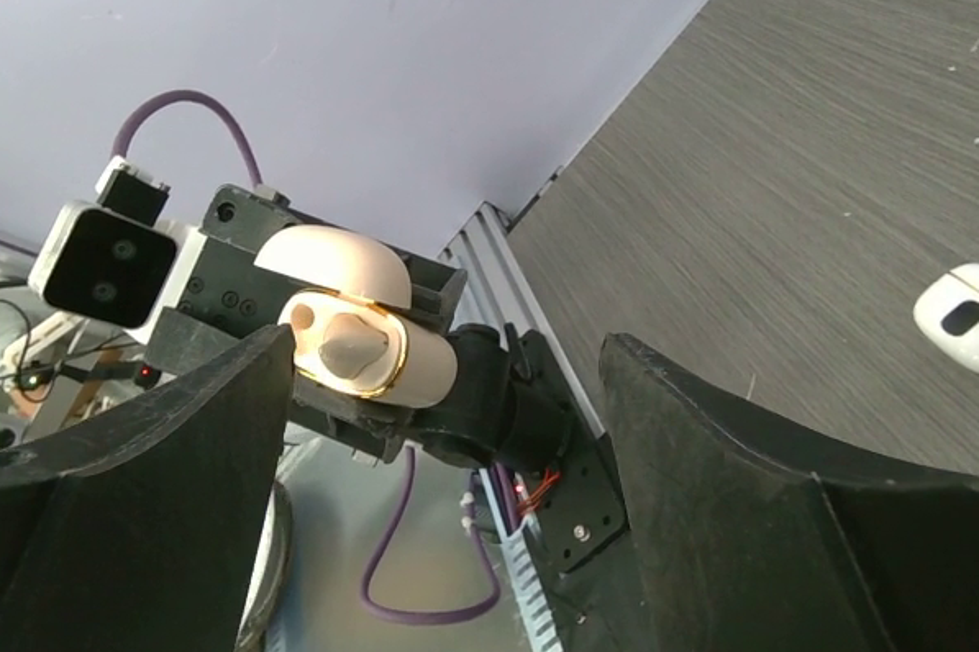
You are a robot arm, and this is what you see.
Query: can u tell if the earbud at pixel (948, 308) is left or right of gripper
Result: right
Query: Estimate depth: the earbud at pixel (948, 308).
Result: 305 mm
